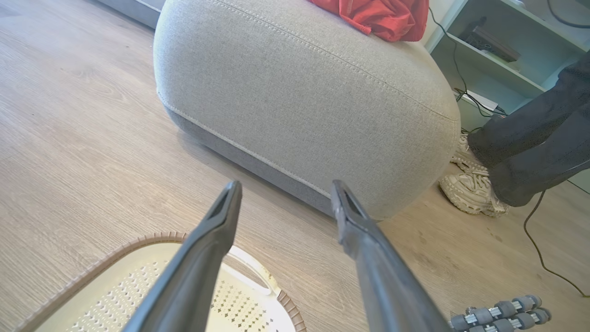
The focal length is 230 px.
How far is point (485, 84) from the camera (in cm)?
140.3
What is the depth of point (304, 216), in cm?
53.5
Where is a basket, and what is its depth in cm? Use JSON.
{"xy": [115, 286], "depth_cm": 23.5}
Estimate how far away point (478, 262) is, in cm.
63.2
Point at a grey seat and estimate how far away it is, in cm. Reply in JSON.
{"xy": [299, 101], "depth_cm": 35.8}
